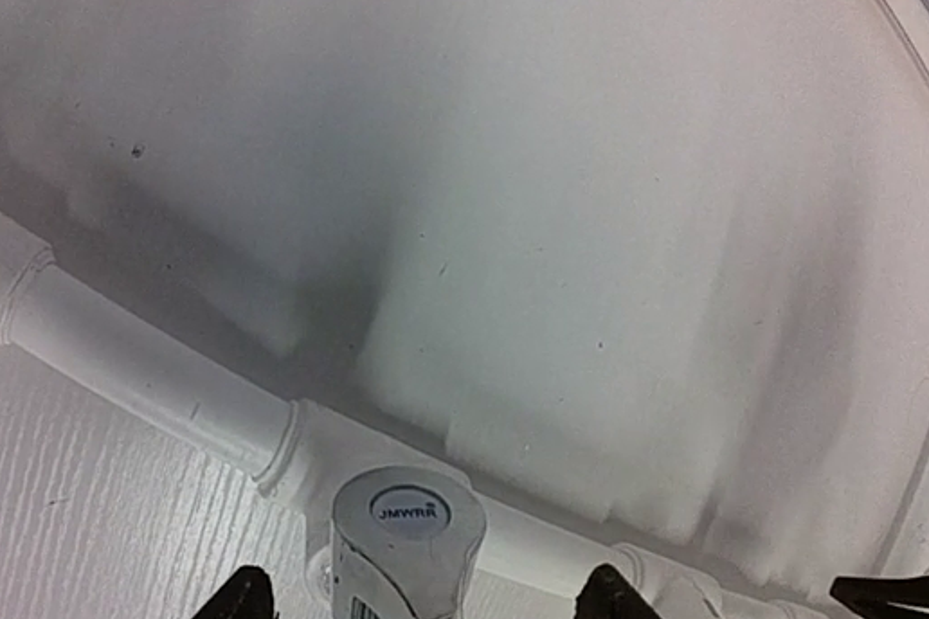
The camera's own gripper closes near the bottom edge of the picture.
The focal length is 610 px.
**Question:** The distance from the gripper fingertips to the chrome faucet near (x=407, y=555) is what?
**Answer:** 0.008 m

